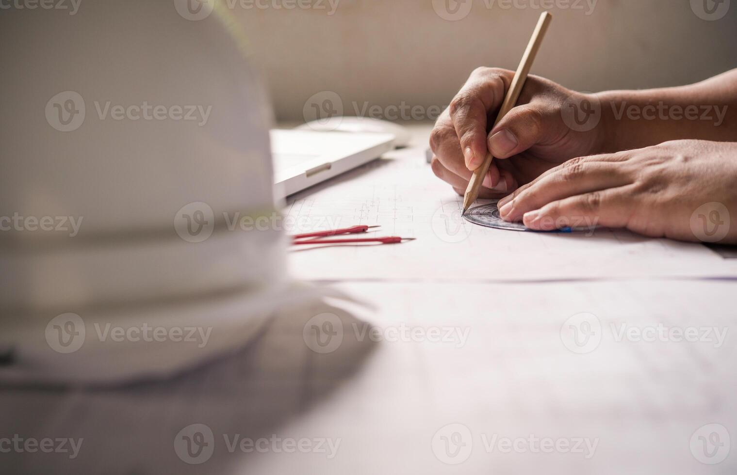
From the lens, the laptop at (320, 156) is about 83.7 cm away.
